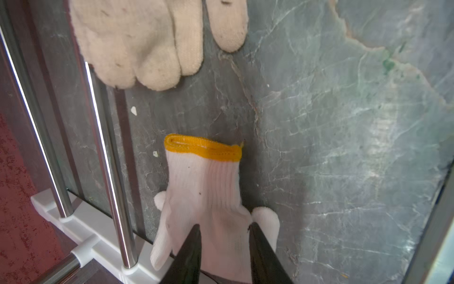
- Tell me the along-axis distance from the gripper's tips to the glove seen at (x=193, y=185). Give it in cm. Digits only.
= 4.3
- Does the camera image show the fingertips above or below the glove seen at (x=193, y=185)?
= below
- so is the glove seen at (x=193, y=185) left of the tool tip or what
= yep
